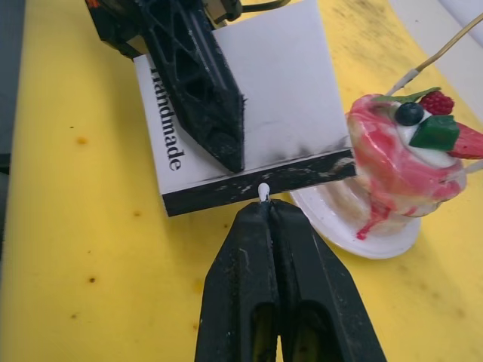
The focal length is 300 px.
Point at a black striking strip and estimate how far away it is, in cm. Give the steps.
Pixel: (336, 166)
Opposite edges: (165, 207), (354, 162)
Apparent size = √((354 - 165)² + (207 - 162)²) = 194 px
Real size ≈ 8.2 cm
Distance from the camera = focal length · real size / apparent size = 300 · 8.2 / 194 = 12.7 cm
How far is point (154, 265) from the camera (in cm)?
15.5
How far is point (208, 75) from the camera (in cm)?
11.4
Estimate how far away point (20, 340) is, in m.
0.122
